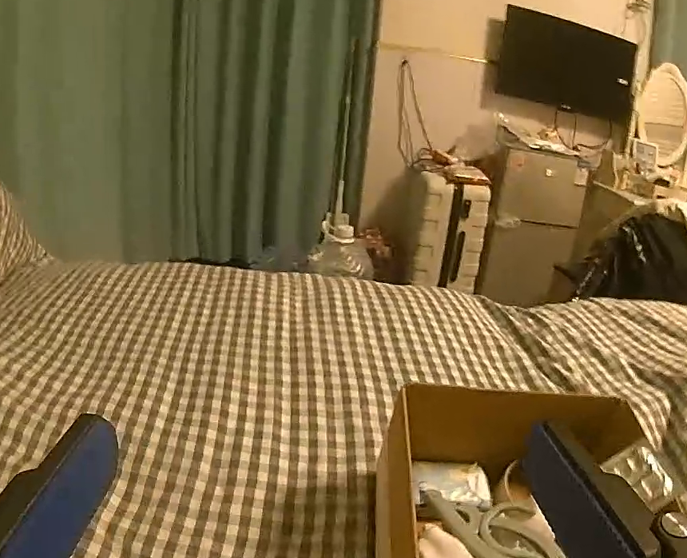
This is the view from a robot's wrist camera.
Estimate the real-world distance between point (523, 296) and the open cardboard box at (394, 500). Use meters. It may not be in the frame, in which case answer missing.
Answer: 1.90 metres
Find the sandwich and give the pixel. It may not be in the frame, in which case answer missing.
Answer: missing
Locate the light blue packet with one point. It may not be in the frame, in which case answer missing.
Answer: (450, 484)
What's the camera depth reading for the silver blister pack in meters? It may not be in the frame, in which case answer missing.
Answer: 0.32 metres
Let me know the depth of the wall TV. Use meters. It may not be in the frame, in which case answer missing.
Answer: 1.98 metres
